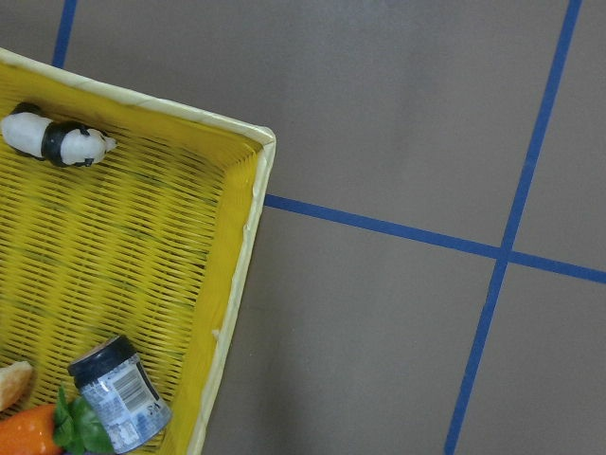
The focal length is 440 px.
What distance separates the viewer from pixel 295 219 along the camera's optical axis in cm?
37.3

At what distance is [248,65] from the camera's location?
0.363 m

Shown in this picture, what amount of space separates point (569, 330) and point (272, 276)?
0.871 ft

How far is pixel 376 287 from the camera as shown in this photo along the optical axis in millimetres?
379

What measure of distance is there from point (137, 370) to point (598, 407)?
401 mm

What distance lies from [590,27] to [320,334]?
34.3 cm

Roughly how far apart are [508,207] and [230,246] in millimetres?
237

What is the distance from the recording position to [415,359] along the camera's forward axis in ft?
1.262

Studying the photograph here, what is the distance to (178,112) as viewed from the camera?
0.965ft

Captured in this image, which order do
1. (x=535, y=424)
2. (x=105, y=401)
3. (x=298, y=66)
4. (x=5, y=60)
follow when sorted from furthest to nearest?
(x=535, y=424)
(x=298, y=66)
(x=105, y=401)
(x=5, y=60)

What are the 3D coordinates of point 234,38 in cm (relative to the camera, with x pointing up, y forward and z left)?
(15.5, 36.2, 5.7)

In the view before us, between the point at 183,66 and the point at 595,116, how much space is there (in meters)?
0.348

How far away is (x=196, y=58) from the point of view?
0.363m

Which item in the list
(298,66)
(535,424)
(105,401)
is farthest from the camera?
(535,424)

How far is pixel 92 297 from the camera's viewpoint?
1.223 feet

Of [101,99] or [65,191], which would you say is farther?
[65,191]

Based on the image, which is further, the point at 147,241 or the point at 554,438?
the point at 554,438

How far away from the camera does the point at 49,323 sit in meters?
0.373

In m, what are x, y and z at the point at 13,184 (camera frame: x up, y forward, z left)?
(0.035, 0.364, 0.242)

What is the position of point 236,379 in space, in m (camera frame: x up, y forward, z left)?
(-0.135, 0.384, 0.059)

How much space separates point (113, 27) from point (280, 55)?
14.1 cm

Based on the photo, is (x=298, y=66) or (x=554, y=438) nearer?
(x=298, y=66)

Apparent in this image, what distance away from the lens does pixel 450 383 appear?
0.387 meters
